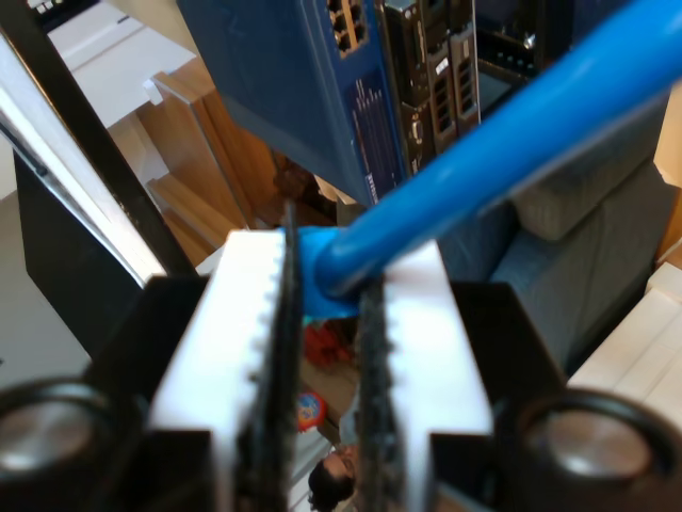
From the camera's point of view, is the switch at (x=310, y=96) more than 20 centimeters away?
Yes
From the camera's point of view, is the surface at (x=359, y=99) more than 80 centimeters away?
No
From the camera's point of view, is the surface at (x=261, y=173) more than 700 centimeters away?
No
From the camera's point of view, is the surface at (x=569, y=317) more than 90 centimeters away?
Yes
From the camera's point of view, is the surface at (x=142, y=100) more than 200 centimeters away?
Yes
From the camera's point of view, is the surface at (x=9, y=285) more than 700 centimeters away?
No
